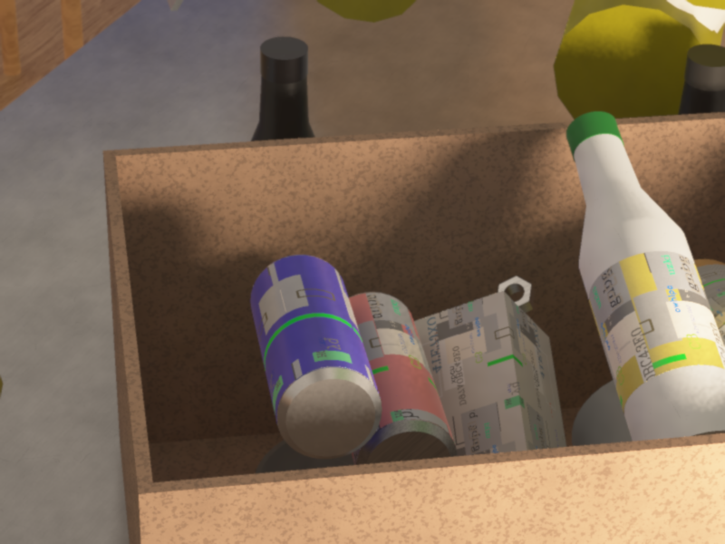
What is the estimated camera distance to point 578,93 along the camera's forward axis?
1.316 m

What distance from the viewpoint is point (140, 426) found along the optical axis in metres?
0.934

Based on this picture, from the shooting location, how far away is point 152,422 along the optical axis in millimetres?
1249

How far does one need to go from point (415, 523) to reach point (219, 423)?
34.6 centimetres

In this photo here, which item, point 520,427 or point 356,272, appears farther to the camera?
point 356,272

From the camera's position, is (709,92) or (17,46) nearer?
(709,92)

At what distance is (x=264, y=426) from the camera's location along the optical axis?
4.153ft

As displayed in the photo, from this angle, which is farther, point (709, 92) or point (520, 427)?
point (709, 92)

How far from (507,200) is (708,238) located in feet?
0.453

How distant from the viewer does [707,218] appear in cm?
122.7

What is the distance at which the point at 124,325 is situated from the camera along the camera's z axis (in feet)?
3.278

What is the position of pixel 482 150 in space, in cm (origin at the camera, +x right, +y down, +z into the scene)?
(7.2, -7.2, 117.1)

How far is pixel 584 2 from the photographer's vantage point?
131.4 cm

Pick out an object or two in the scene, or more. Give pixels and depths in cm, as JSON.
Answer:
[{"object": "can", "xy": [314, 358], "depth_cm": 97.8}]

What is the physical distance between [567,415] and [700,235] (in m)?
0.152

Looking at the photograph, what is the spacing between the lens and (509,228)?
3.960 feet

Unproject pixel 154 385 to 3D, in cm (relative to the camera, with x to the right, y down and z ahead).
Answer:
(-13.0, 7.1, 123.2)

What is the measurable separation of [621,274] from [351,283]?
0.226 metres
